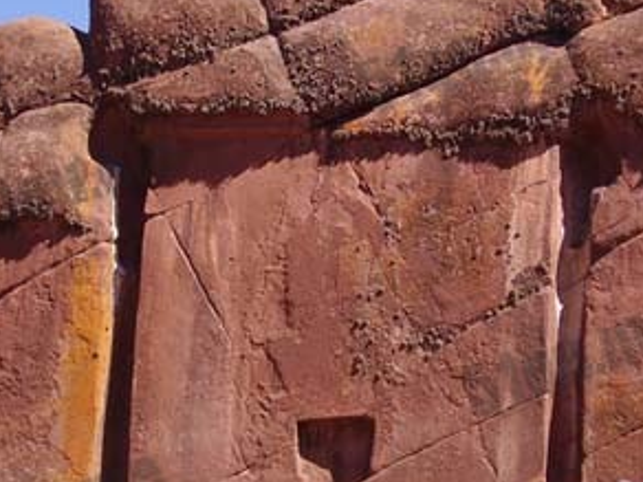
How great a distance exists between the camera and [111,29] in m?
23.3

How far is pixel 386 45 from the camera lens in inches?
871

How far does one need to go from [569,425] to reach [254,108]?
17.4 ft

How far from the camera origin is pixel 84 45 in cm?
2389

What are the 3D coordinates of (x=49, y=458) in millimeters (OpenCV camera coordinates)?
(-3197, 2563, 22109)

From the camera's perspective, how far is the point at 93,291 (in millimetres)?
22622

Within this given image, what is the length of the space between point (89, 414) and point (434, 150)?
5.15 meters

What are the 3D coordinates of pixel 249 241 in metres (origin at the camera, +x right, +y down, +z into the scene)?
(-0.85, 0.00, 22.27)

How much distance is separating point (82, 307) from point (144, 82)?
284cm

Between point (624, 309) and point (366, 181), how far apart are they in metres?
3.45

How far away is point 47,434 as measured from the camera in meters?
22.2

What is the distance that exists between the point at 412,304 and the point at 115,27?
5250 millimetres

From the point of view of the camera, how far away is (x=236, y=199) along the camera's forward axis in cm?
2250

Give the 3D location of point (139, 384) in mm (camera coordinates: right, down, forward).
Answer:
(-2146, 1691, 22208)

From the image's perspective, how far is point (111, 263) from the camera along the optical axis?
22822 millimetres

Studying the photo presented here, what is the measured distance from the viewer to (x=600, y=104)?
21199 millimetres

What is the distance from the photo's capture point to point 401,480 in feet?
68.9

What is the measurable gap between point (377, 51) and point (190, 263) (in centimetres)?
335
